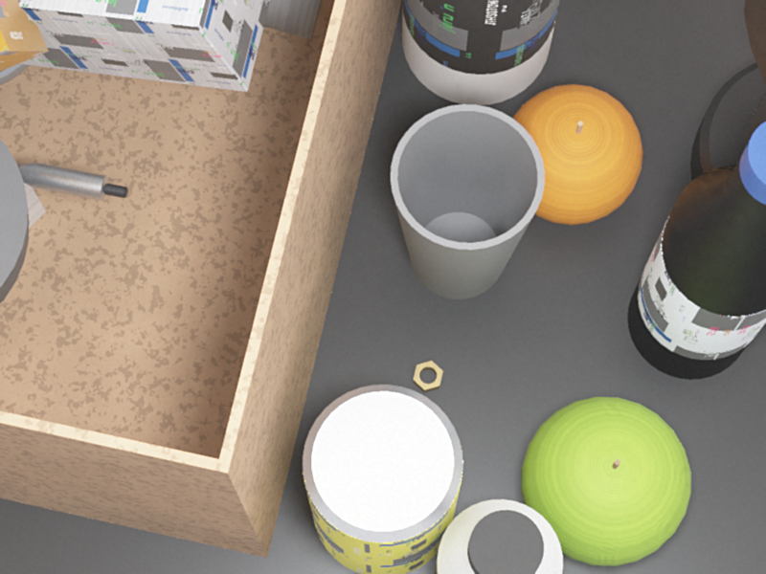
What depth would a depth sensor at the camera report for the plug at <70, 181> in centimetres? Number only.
84.4
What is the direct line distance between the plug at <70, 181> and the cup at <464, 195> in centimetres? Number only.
18.8
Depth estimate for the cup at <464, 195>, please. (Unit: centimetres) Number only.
87.9
